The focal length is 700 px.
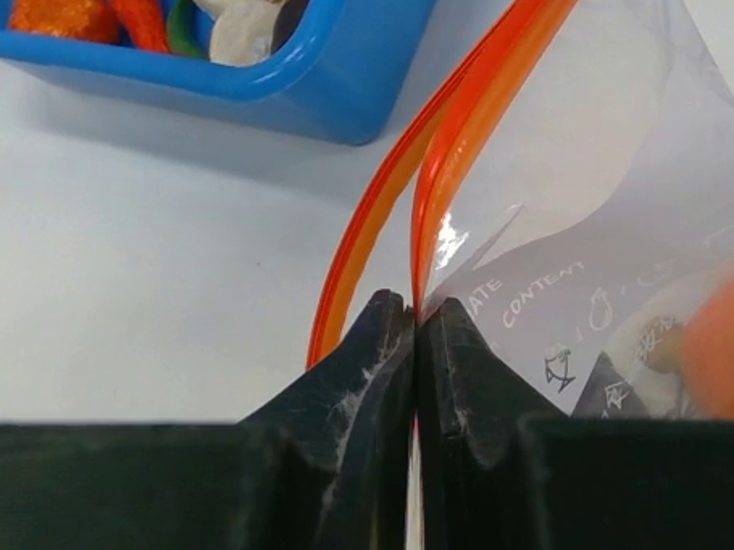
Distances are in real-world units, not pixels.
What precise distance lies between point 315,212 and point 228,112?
0.299ft

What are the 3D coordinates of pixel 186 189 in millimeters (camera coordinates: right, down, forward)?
(-124, -60, 493)

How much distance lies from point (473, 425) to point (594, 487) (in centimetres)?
4.9

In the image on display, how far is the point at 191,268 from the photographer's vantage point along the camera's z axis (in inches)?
18.42

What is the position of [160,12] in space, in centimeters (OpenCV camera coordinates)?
(-15.8, -20.3, 53.9)

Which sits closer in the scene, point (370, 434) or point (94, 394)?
point (370, 434)

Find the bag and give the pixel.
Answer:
(670, 150)

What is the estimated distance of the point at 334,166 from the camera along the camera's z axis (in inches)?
17.35

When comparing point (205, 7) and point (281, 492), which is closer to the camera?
point (281, 492)

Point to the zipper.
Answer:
[505,70]

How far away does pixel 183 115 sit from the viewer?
51.8cm

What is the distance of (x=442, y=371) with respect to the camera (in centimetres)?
10.4

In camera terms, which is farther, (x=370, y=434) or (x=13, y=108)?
(x=13, y=108)

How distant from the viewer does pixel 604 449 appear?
33 mm

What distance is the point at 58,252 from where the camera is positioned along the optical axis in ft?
1.740

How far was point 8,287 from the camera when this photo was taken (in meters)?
0.544

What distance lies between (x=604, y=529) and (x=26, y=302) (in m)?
0.559

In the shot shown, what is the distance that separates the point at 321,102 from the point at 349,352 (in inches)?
11.12

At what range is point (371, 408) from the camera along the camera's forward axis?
0.291ft
